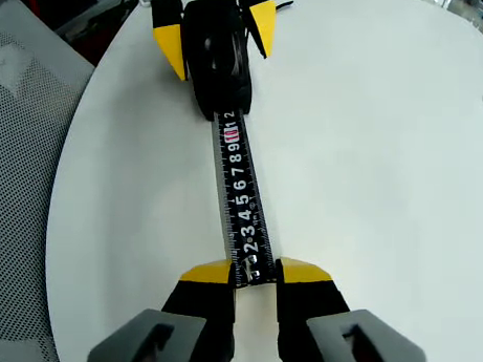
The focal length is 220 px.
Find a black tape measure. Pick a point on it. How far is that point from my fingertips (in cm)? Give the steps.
Where the fingertips would meet: pixel (255, 257), depth ≈ 12.5 cm
Black tape measure: pixel (248, 245), depth ≈ 11.6 cm
Forward = object depth − fingertip depth = 11.6 − 12.5 = -0.9 cm
Right of the fingertips ≈ -0.4 cm
Down from the fingertips ≈ -1.3 cm
Total distance = √(forward² + right² + down²) = √((-0.9)² + (-0.4)² + (-1.3)²) = 1.6 cm
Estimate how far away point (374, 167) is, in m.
0.155
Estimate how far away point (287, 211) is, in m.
0.143
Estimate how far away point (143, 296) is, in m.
0.115
